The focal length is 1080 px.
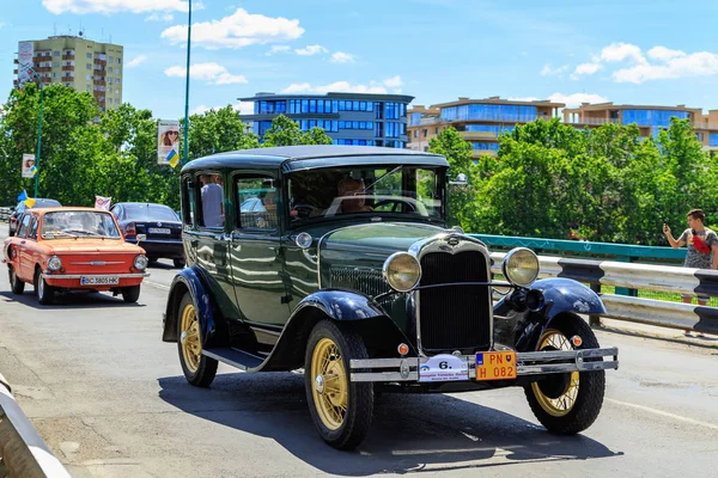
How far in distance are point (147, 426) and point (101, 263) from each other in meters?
9.64

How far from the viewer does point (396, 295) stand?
696 cm

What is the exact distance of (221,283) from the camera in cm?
909

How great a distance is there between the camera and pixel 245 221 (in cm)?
873

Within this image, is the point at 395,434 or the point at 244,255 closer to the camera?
the point at 395,434

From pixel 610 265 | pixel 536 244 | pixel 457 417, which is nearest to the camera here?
pixel 457 417

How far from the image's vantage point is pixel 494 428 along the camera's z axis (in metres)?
7.45

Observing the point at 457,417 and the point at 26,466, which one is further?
the point at 457,417

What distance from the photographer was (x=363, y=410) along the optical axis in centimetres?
652

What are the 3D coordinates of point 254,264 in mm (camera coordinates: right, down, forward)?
(-826, 203, 8555)

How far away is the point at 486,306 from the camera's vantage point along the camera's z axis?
275 inches

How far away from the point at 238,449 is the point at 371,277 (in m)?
1.41

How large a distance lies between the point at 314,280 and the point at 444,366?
1567mm

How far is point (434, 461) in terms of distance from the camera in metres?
6.42

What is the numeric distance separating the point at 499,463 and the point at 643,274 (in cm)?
788

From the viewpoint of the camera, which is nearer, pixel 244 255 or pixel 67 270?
pixel 244 255

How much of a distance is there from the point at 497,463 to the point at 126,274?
11.5 m

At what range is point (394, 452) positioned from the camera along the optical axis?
6.69m

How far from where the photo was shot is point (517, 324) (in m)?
7.32

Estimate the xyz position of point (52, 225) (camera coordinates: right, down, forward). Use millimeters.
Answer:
(-5004, -224, 17688)

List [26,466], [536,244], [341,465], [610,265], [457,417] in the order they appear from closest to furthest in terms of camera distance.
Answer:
1. [26,466]
2. [341,465]
3. [457,417]
4. [610,265]
5. [536,244]

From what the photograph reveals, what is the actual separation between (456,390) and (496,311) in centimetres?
89

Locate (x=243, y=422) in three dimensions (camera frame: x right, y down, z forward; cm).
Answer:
(-81, 129, 764)
